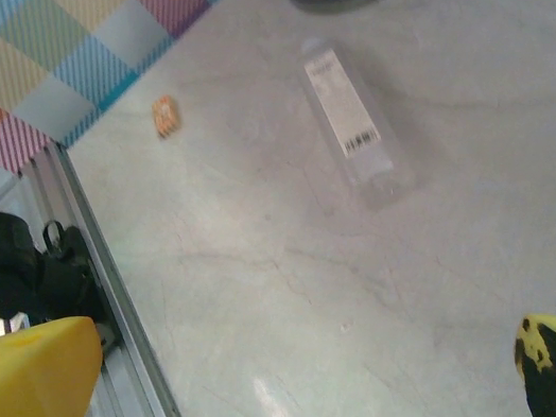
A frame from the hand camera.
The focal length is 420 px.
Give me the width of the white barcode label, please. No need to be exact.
3 cm.
